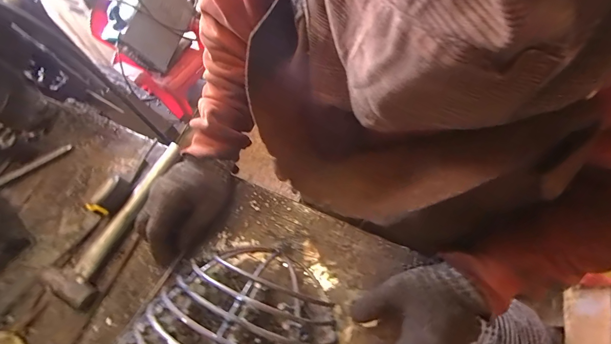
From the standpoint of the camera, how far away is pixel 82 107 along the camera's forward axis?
1.612ft

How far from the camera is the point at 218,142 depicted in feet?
1.300

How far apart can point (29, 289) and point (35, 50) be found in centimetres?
44.5

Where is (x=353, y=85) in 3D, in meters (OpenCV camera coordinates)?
(0.028, -0.050, 0.168)

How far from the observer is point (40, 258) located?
0.411 m

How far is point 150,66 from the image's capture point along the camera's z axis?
1342mm

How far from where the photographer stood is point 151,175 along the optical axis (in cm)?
43.7

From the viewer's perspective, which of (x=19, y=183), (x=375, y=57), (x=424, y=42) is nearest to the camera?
(x=424, y=42)

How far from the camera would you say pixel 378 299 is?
32.7cm

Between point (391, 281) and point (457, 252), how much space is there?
0.082 metres

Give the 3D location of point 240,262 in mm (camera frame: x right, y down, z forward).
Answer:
(-88, 124, 395)

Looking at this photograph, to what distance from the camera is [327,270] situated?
38.0 centimetres

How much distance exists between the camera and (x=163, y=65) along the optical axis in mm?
1387

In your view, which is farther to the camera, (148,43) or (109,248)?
(148,43)

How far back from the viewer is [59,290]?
1.179 feet

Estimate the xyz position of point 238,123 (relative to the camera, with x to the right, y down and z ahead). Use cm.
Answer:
(-9.4, -6.8, 41.3)

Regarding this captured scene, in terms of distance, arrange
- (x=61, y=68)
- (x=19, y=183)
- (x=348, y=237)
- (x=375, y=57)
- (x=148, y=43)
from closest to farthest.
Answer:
1. (x=375, y=57)
2. (x=348, y=237)
3. (x=19, y=183)
4. (x=61, y=68)
5. (x=148, y=43)

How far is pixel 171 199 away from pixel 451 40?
35.2cm

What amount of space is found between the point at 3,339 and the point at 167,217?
23.9 cm

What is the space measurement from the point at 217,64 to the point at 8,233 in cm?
36.5

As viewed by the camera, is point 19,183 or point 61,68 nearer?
point 19,183

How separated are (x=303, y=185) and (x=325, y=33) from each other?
106 mm
